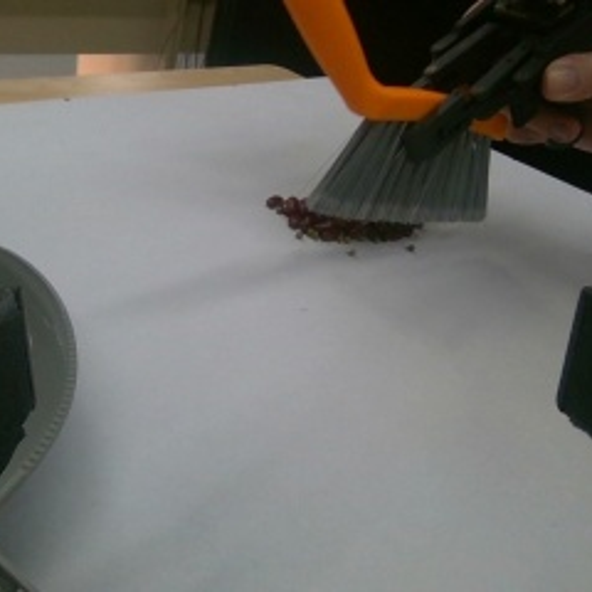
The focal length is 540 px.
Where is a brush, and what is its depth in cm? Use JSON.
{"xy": [408, 173], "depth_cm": 32.0}
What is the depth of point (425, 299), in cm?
31.5
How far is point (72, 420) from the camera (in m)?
0.195
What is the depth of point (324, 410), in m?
0.226
